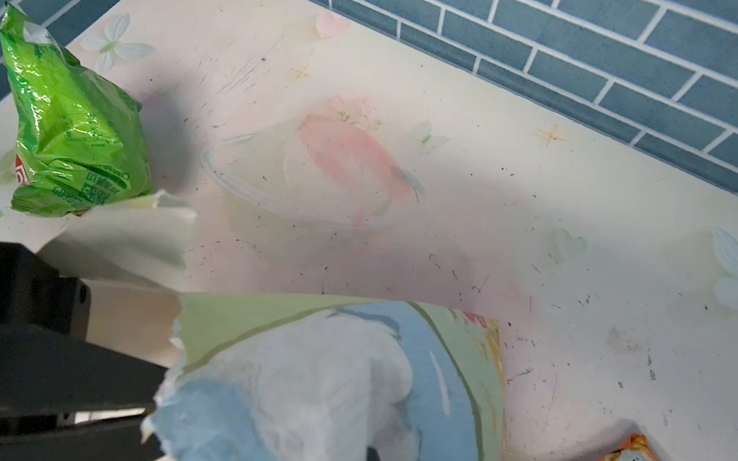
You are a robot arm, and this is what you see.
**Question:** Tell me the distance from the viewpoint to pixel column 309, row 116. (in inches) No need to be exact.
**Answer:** About 19 in

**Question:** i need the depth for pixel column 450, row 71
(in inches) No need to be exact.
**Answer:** About 20 in

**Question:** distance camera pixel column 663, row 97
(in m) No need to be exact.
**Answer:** About 0.44 m

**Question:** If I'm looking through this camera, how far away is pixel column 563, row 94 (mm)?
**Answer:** About 497 mm

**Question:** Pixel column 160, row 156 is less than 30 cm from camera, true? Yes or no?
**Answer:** No

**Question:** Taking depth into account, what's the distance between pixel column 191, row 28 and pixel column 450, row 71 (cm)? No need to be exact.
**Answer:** About 38 cm

